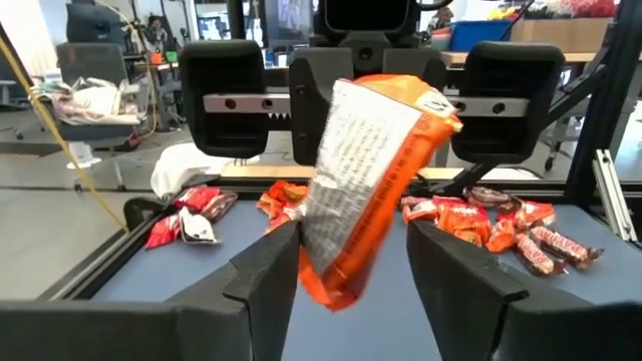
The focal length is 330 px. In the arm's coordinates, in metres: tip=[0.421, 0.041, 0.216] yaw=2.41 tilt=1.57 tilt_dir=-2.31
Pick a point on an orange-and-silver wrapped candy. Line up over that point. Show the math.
Orange-and-silver wrapped candy: pixel (371, 181)
Spot straight below the gripper: (353, 240)
Error right in the image ≈ 0.005 m
Error up in the image ≈ -0.009 m, after correcting for the viewing angle (in raw pixels, the point is above the landing spot)
Image right, in the arm's axes = (cos(yaw), sin(yaw)) = (cos(2.41), sin(2.41)) = (-0.744, 0.668)
Image up, in the arm's axes = (-sin(yaw), cos(yaw)) = (-0.668, -0.744)
Move = error right * image right + error up * image up = 0.005 * (-0.744, 0.668) + (-0.009) * (-0.668, -0.744) = (0.002, 0.010) m
Goal = tip + move = (0.421, 0.041) + (0.002, 0.010) = (0.423, 0.051) m
Length of the move = sqrt(0.002^2 + 0.010^2) = 0.010 m
Lined up before the move (within 0.02 m)? 0.010 < 0.02, so yes
